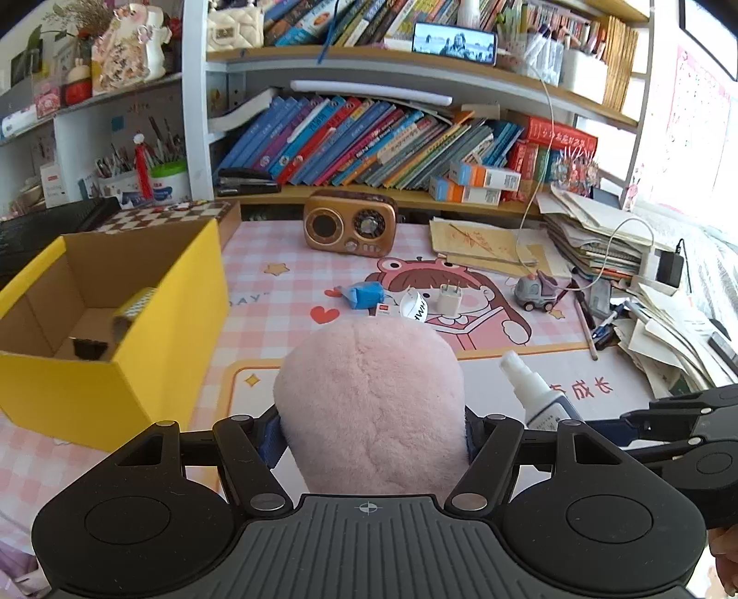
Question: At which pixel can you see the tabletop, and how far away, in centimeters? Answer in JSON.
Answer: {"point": [276, 295], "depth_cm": 42.1}

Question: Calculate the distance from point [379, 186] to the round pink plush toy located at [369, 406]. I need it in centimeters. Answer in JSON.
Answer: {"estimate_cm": 65.1}

